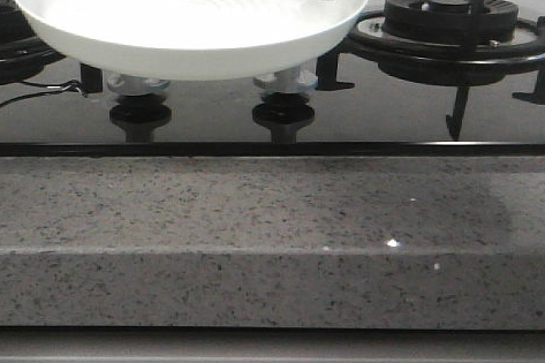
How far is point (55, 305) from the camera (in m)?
0.242
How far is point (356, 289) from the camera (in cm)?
23.7
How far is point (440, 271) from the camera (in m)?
0.232
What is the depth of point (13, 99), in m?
0.843
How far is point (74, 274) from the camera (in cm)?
23.6
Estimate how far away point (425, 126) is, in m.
0.852
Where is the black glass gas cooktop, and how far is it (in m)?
(379, 119), 0.484 m
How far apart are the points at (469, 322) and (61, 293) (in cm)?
17.4
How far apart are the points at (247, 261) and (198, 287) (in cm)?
2.4
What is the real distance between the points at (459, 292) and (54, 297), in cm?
17.0
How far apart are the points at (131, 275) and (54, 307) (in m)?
0.037
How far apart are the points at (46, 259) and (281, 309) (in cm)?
10.1
